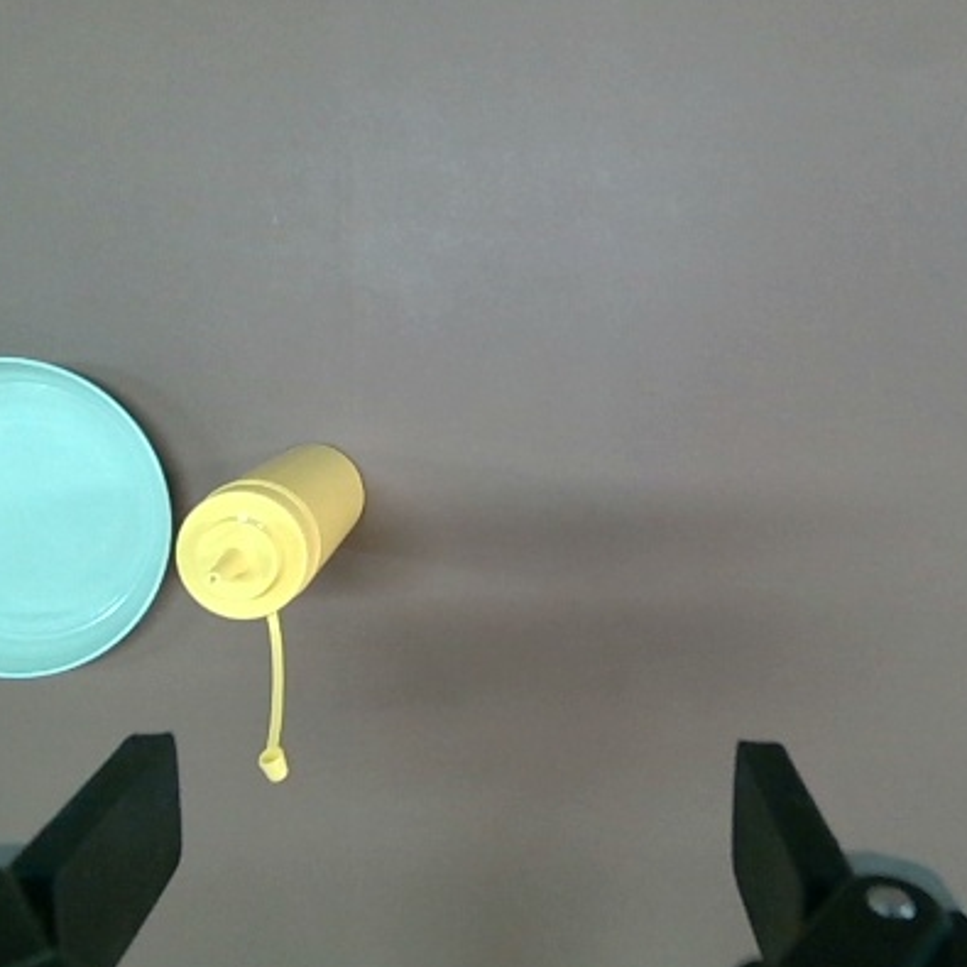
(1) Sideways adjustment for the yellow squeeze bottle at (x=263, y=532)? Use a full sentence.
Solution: For the fingers to line up with the yellow squeeze bottle at (x=263, y=532), the hand should shift 0.105 m to the left.
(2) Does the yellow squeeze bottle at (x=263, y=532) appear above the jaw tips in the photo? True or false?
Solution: True.
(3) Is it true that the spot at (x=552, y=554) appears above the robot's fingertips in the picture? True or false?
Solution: True.
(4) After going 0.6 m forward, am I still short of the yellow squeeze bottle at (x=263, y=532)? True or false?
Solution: False
